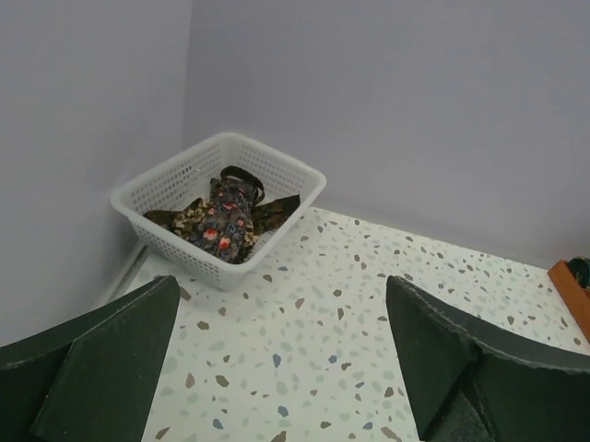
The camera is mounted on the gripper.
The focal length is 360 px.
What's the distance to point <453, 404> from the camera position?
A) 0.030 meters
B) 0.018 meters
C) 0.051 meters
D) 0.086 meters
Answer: D
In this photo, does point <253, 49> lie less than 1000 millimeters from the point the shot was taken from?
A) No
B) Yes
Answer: B
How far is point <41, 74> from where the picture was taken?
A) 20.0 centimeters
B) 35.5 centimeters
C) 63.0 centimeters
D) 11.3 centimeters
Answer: B
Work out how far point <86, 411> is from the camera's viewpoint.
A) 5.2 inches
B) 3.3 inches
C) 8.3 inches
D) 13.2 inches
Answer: B
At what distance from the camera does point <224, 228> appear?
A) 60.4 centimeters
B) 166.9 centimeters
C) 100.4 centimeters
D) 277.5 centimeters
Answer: A
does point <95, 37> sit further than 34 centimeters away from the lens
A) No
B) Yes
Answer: B
